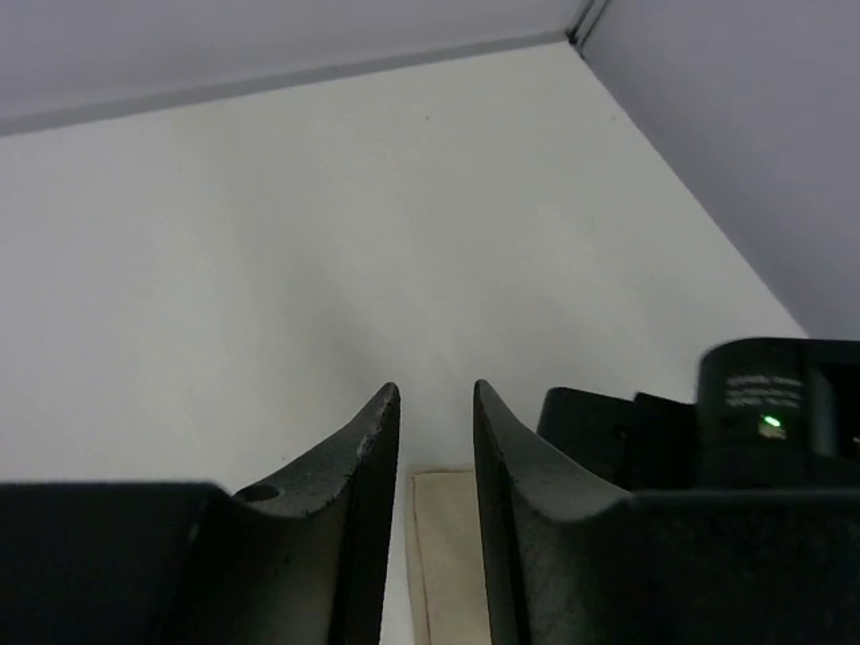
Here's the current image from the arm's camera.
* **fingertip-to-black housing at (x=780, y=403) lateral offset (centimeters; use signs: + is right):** 13.5
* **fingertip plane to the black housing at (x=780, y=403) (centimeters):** 2.5
